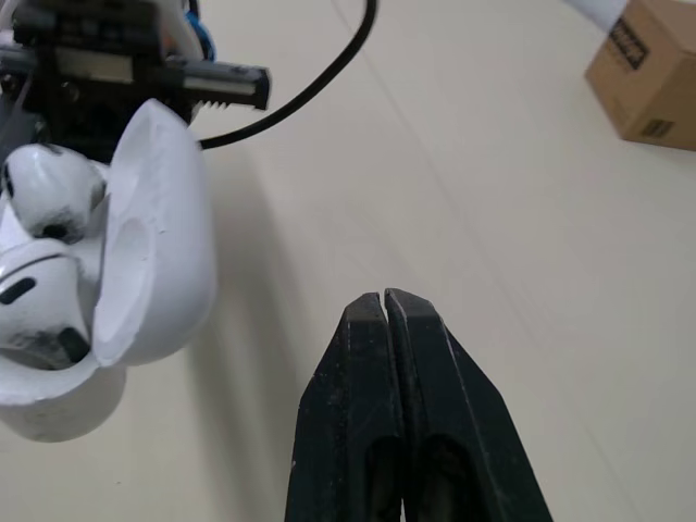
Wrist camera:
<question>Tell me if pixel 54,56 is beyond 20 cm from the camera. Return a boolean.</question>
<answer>false</answer>
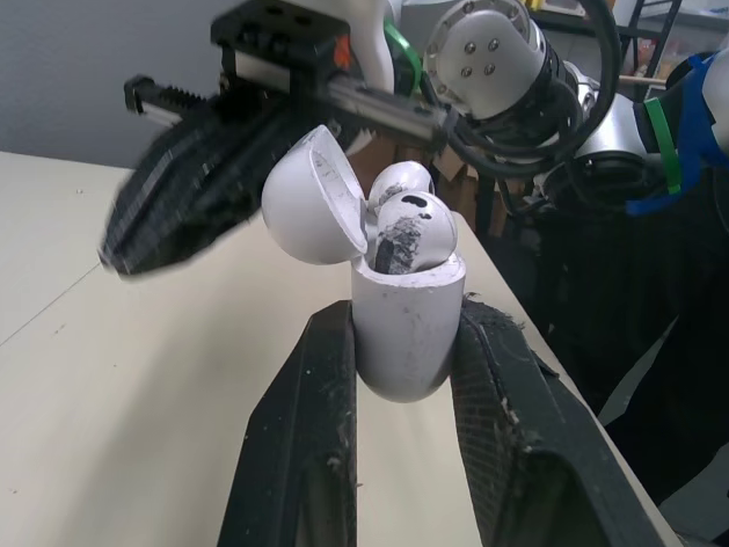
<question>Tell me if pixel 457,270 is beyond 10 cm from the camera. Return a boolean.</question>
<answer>false</answer>
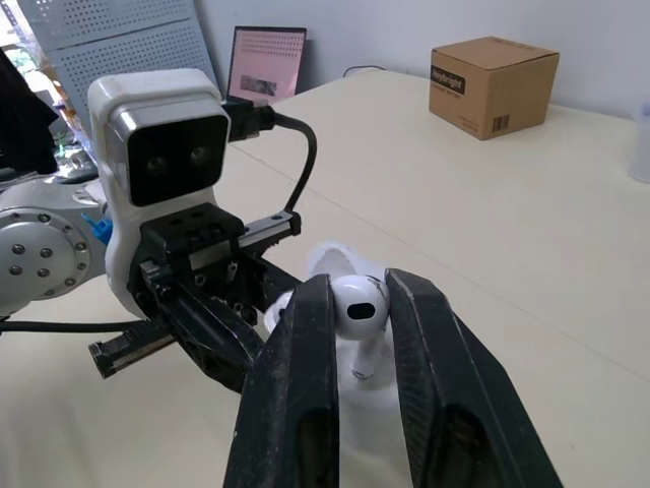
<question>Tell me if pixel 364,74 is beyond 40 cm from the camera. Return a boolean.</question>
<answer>true</answer>
